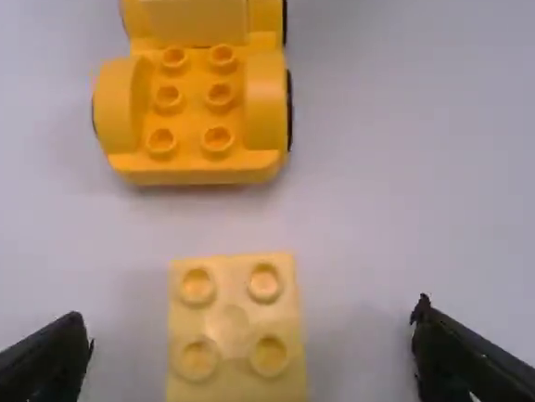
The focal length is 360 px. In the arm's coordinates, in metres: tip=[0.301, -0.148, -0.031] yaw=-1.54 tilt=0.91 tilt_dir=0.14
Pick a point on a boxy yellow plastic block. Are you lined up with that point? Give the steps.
Boxy yellow plastic block: at (235, 333)
Going straight down, the gripper lands at: (250, 330)
Error right in the image ≈ -0.002 m
Error up in the image ≈ -0.002 m
Image right, in the arm's axes = (cos(yaw), sin(yaw)) = (cos(-1.54), sin(-1.54)) = (0.031, -1.000)
Image up, in the arm's axes = (-sin(yaw), cos(yaw)) = (1.000, 0.031)
Move = error right * image right + error up * image up = -0.002 * (0.031, -1.000) + (-0.002) * (1.000, 0.031) = (-0.002, 0.002) m
Target = tip + move = (0.301, -0.148) + (-0.002, 0.002) = (0.299, -0.146) m
Distance to move = sqrt((-0.002)^2 + 0.002^2) = 0.003 m
Lined up (within 0.02 m)? 0.003 < 0.02, so yes
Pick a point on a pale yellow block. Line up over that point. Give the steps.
Pale yellow block: at (192, 8)
Going straight down, the gripper lands at: (250, 330)
Error right in the image ≈ -0.014 m
Error up in the image ≈ 0.089 m
Image right, in the arm's axes = (cos(yaw), sin(yaw)) = (cos(-1.54), sin(-1.54)) = (0.031, -1.000)
Image up, in the arm's axes = (-sin(yaw), cos(yaw)) = (1.000, 0.031)
Move = error right * image right + error up * image up = -0.014 * (0.031, -1.000) + 0.089 * (1.000, 0.031) = (0.089, 0.017) m
Target = tip + move = (0.301, -0.148) + (0.089, 0.017) = (0.390, -0.131) m
Distance to move = sqrt(0.089^2 + 0.017^2) = 0.091 m
Already lined up (within 0.02 m)? 0.091 >= 0.02, so no
